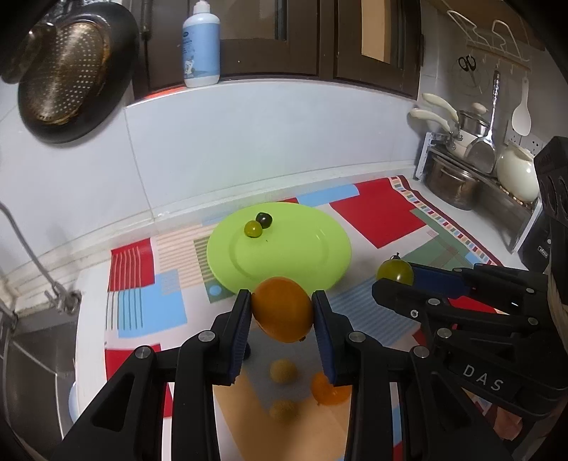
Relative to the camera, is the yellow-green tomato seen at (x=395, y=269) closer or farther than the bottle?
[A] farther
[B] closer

[B]

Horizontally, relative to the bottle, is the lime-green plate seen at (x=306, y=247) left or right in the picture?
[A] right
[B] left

[A]

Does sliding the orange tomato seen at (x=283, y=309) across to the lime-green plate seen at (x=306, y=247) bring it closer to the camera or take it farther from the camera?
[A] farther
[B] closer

[A]

